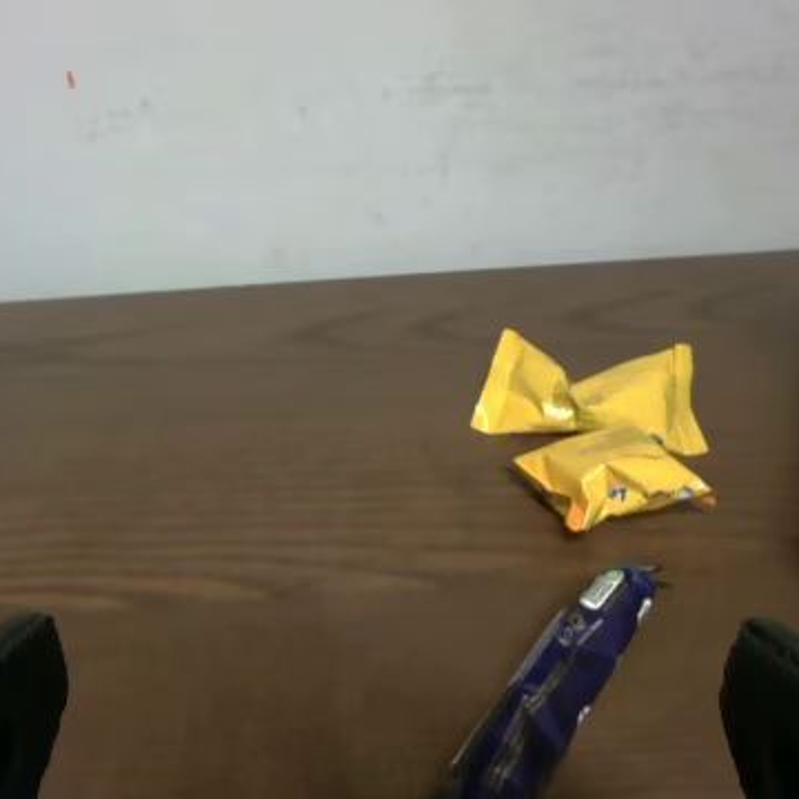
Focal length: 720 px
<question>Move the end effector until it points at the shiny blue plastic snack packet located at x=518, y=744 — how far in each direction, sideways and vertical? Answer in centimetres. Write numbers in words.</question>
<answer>Four centimetres right and twelve centimetres down.</answer>
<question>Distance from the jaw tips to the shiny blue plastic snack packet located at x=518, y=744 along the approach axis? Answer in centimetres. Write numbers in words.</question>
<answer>Eight centimetres.</answer>
